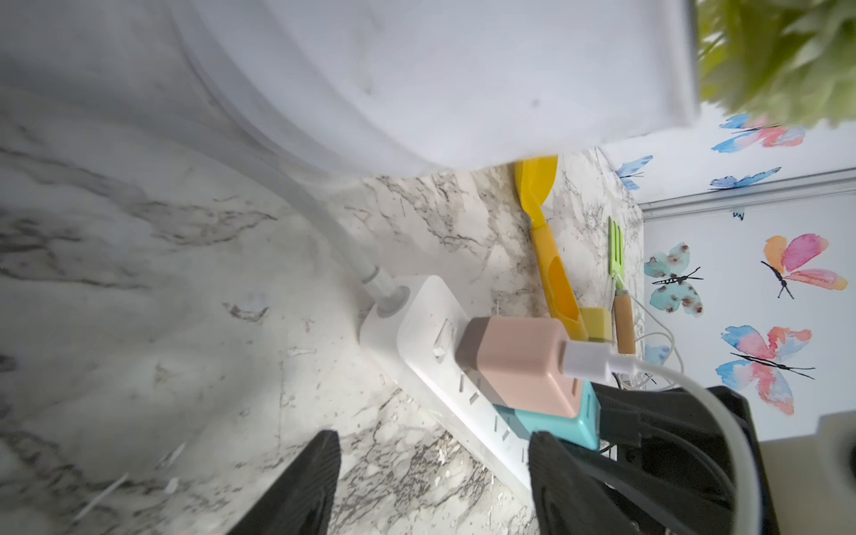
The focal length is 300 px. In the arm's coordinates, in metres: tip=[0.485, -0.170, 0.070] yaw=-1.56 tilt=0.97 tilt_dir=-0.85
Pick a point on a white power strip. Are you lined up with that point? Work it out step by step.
White power strip: pixel (411, 340)
Spot straight below the gripper: (343, 406)
Gap right in the picture ≈ 0.013 m
Gap up in the picture ≈ 0.027 m
Picture right, in the arm's axes = (cos(yaw), sin(yaw)) = (cos(-1.56), sin(-1.56)) = (0.011, -1.000)
Picture up, in the arm's axes = (-sin(yaw), cos(yaw)) = (1.000, 0.011)
Move = gap right × picture right + gap up × picture up = 0.013 × (0.011, -1.000) + 0.027 × (1.000, 0.011) = (0.027, -0.013) m
Goal = tip + move = (0.485, -0.170) + (0.027, -0.013) = (0.512, -0.183) m
Distance to move = √(0.027² + (-0.013)²) = 0.030 m
Lined up (within 0.02 m)? 0.030 ≥ 0.02, so no
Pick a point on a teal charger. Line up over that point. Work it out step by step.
Teal charger: pixel (578, 430)
Spot straight below the gripper: (343, 406)
Gap right in the picture ≈ 0.075 m
Gap up in the picture ≈ -0.012 m
Picture right, in the arm's axes = (cos(yaw), sin(yaw)) = (cos(-1.56), sin(-1.56)) = (0.011, -1.000)
Picture up, in the arm's axes = (-sin(yaw), cos(yaw)) = (1.000, 0.011)
Move = gap right × picture right + gap up × picture up = 0.075 × (0.011, -1.000) + (-0.012) × (1.000, 0.011) = (-0.011, -0.075) m
Goal = tip + move = (0.485, -0.170) + (-0.011, -0.075) = (0.474, -0.245) m
Distance to move = √((-0.011)² + (-0.075)²) = 0.076 m
Lined up already (within 0.02 m)? 0.076 ≥ 0.02, so no
